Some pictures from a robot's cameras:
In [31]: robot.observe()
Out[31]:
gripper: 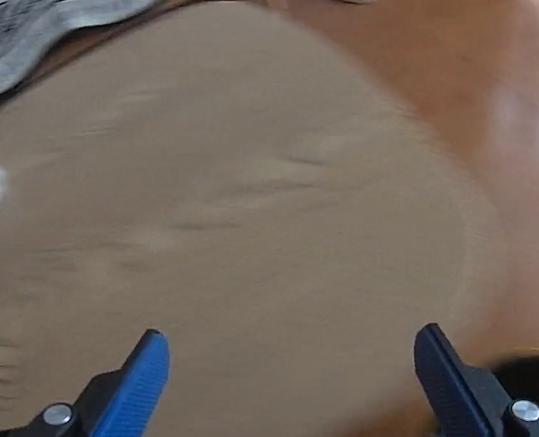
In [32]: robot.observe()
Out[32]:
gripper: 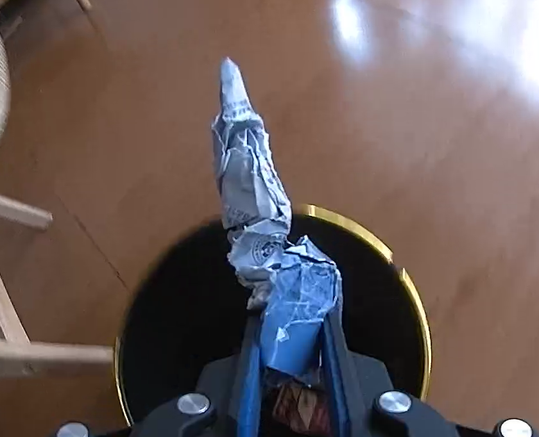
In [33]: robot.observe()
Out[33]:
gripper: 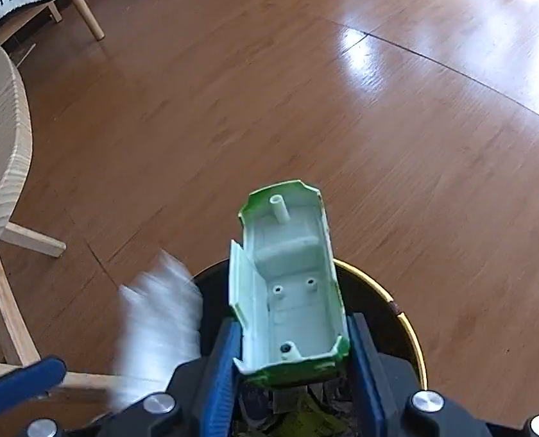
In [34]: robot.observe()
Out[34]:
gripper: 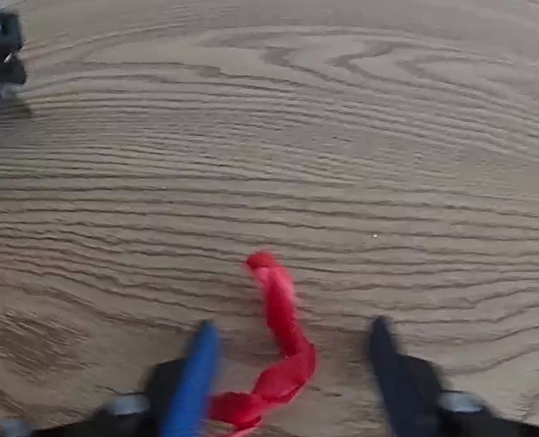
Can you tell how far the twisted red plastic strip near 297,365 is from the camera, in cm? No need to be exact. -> 12 centimeters
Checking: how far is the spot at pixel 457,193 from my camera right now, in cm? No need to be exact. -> 15 centimeters
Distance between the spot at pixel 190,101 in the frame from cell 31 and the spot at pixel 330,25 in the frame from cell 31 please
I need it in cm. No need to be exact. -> 113 centimeters
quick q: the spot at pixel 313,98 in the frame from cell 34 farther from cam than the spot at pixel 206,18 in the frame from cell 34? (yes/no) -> no
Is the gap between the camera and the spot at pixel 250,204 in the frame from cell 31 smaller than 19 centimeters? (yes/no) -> no
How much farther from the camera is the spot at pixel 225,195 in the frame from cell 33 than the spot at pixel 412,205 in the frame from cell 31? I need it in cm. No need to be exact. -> 51 centimeters
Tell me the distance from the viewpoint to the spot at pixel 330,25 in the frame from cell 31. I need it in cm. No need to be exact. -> 125 centimeters
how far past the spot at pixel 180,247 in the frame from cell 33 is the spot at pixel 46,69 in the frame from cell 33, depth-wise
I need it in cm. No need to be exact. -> 58 centimeters
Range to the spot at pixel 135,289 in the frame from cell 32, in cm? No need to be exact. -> 32 centimeters
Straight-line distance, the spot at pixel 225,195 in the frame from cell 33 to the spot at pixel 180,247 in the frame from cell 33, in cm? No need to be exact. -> 13 centimeters
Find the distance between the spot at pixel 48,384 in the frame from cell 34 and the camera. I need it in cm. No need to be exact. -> 12 centimeters
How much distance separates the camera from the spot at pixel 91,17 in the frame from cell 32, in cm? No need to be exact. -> 112 centimeters
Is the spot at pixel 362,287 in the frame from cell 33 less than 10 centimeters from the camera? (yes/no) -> no
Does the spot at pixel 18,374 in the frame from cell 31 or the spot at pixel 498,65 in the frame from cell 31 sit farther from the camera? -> the spot at pixel 498,65 in the frame from cell 31
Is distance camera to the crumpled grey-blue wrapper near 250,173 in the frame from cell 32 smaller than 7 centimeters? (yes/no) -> no
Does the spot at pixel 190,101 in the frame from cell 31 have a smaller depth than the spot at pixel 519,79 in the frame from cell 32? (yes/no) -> yes
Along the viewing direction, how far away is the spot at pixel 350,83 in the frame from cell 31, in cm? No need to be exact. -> 29 centimeters
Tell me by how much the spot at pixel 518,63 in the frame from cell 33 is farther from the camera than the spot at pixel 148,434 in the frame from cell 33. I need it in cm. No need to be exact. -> 67 centimeters
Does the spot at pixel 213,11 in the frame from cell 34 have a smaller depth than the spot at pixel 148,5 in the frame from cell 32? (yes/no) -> yes
